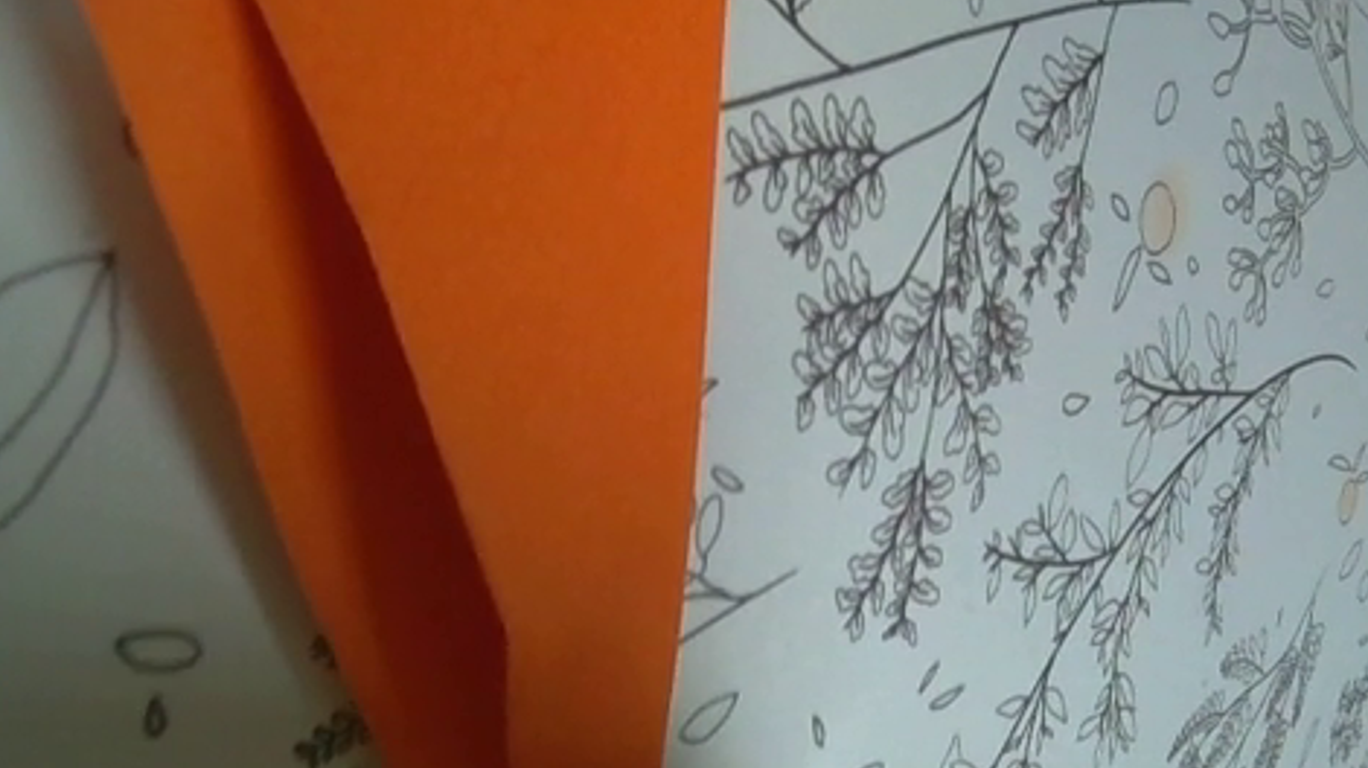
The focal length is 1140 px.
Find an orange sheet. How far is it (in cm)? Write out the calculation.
Pixel: (336, 426)
Opposite edges: (254, 450), (414, 389)
Size in the image = √((414 - 254)² + (450 - 389)²) = 171 px
True size ≈ 1.0 cm
Depth = focal length · true size / size in the image = 1140 · 1.0 / 171 = 6.7 cm
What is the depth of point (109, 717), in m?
0.063
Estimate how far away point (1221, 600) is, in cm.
16.8
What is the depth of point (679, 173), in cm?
8.1
